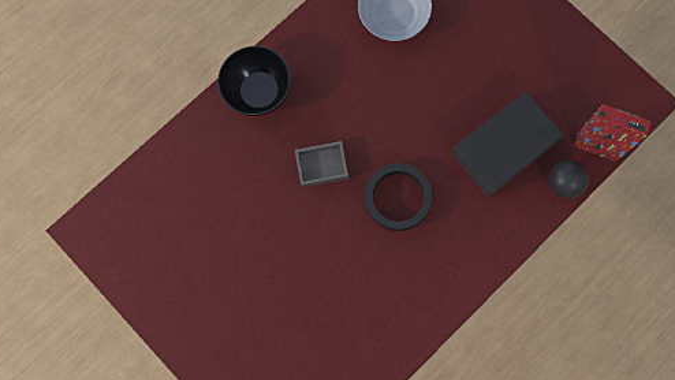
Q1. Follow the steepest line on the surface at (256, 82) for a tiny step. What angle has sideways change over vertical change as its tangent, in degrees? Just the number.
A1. 90

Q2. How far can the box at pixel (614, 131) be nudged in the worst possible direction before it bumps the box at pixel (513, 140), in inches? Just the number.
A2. 0.9

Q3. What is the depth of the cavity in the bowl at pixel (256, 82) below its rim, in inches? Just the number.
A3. 1.7

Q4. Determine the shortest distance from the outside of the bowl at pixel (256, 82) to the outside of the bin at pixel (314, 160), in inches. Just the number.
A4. 2.6

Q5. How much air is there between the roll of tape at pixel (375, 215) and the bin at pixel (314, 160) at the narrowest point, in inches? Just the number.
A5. 1.3

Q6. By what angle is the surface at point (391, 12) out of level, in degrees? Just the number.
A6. 0

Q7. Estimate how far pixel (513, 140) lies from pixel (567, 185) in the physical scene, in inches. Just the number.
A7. 4.1

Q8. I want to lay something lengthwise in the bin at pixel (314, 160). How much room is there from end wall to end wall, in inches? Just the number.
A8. 2.5

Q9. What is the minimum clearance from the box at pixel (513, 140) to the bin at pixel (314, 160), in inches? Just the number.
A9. 6.3

